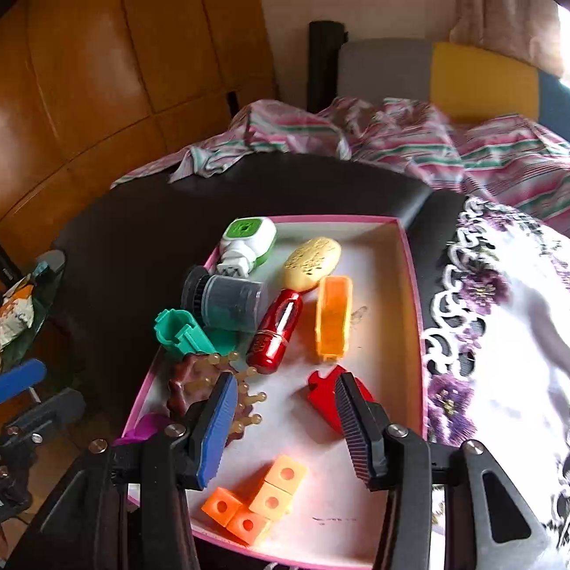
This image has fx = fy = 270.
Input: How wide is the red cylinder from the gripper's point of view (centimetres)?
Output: Looks like 2.5 cm.
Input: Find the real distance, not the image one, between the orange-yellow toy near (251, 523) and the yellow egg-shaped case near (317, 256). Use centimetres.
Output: About 21.7 cm.
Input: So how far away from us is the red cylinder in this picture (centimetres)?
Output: That's 19.3 cm.
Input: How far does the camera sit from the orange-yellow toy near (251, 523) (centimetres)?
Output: Close to 11.5 cm.
